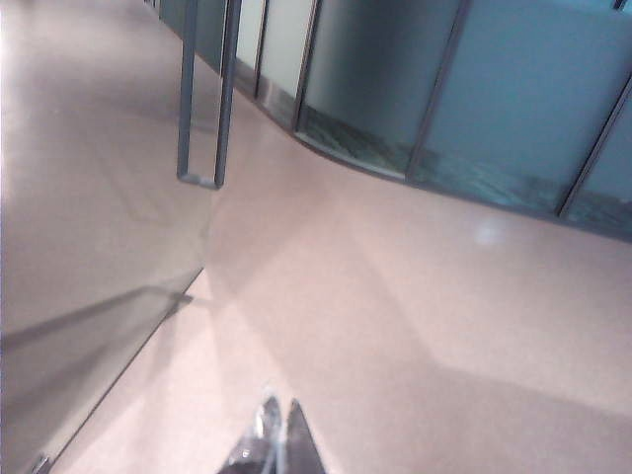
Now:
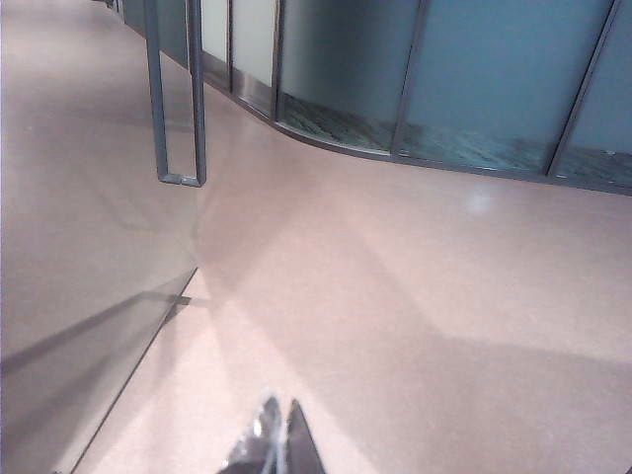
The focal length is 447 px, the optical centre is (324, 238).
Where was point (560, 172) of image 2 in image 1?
[572, 214]
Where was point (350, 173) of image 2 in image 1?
[363, 191]
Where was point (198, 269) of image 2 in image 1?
[204, 269]
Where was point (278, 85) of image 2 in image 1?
[303, 97]
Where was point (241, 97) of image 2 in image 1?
[264, 104]
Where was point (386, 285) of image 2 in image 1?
[387, 307]
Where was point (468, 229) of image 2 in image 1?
[475, 261]
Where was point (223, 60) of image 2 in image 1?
[251, 66]
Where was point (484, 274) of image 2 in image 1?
[486, 307]
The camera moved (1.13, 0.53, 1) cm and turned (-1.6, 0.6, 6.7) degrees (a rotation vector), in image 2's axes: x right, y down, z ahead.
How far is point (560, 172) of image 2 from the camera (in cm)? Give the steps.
In image 1: (572, 214)
Lens distortion: small
Without the rotation = (572, 214) rotated by (1.6, -0.6, -6.7) degrees = (561, 173)
Disparity in x = 561 - 560 = 1 px, too small to triangulate
Depth by eye ~ 277.5 cm
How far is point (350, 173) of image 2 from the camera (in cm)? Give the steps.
In image 1: (363, 191)
Lens distortion: small
Without the rotation = (363, 191) rotated by (1.6, -0.6, -6.7) degrees = (352, 174)
Disparity in x = 352 - 350 = 2 px, too small to triangulate
Depth by eye ~ 256.9 cm
